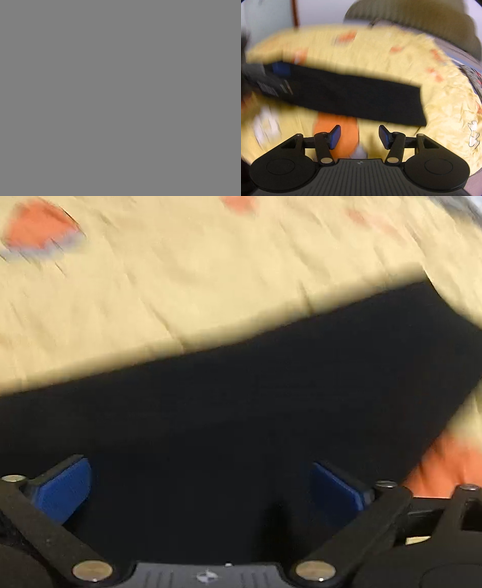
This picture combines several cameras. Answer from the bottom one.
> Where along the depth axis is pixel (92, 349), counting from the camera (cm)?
23.8 centimetres
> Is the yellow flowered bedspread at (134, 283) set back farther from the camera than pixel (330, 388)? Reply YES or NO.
YES
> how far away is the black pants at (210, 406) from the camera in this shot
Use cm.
21.1 centimetres
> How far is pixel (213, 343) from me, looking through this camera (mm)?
253 millimetres
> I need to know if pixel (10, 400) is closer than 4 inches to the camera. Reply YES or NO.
NO
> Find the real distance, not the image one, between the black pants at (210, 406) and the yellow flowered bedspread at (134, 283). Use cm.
14.5 centimetres
